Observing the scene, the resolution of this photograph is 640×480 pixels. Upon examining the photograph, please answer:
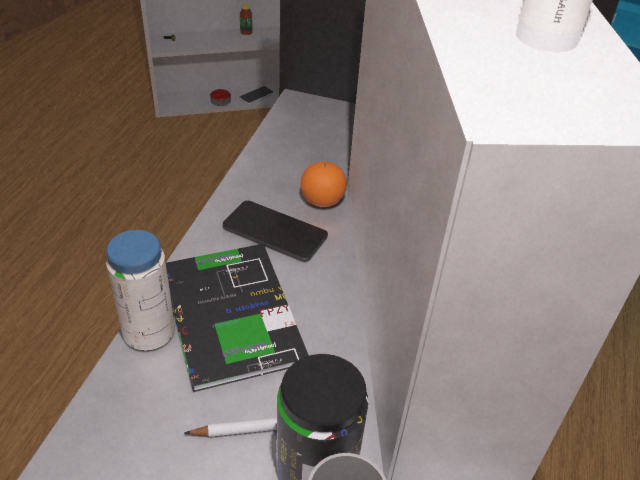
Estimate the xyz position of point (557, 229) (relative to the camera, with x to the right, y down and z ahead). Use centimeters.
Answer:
(16.8, -0.7, 48.7)

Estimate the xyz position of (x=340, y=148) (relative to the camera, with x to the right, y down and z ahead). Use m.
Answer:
(0.036, -0.160, 1.201)

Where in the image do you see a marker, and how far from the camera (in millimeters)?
[236, 427], 776 millimeters

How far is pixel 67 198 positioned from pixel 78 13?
1.463 m

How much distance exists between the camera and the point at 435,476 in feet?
2.379

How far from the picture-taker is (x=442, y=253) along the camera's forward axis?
503 millimetres

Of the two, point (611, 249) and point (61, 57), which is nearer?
point (611, 249)

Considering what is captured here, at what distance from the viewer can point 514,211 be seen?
47.3 cm

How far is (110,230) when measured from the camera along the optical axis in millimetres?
2293

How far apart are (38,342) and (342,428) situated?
1.545m

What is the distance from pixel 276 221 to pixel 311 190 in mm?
71

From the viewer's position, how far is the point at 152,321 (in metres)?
0.825

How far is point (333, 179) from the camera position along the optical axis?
1.040 metres

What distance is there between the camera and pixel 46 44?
125.53 inches

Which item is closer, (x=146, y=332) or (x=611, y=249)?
(x=611, y=249)

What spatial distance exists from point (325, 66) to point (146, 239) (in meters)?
0.622

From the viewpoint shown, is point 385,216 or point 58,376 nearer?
point 385,216

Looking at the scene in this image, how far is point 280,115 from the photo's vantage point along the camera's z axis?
1268mm

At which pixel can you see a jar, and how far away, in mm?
(140, 289), 782 mm
